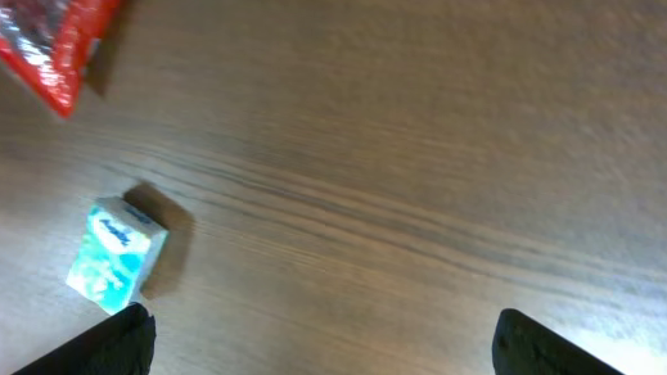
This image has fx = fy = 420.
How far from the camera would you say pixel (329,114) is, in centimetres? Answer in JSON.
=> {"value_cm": 24.6}
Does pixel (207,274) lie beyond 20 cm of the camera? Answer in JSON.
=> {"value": true}
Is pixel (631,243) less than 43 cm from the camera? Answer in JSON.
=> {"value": true}
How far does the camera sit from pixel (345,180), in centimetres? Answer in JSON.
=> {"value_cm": 25.2}
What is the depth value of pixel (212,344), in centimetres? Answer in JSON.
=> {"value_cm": 31.6}
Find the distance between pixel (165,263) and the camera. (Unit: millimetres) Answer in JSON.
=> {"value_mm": 314}
